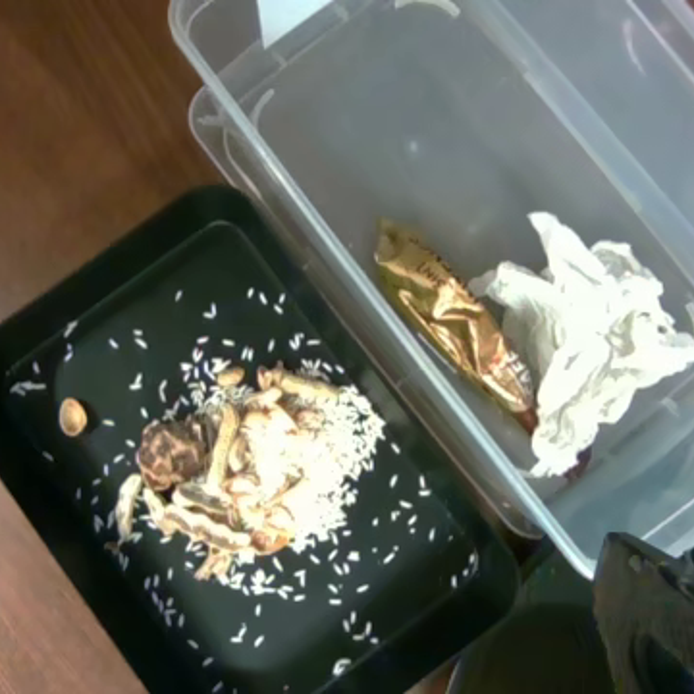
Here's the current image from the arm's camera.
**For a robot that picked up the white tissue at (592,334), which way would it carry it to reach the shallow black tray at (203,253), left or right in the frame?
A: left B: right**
A: left

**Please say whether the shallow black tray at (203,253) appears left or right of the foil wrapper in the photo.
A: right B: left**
B: left

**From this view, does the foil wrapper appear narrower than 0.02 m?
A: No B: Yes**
A: No

